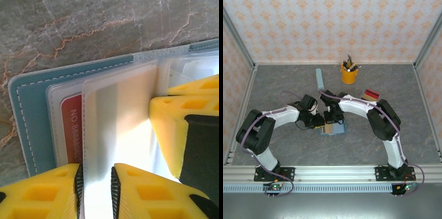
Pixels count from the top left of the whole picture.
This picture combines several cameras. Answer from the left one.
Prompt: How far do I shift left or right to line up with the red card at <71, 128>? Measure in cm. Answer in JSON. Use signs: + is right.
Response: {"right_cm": -1.1}

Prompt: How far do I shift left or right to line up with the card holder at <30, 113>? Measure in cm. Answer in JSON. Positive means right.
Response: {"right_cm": -2.7}

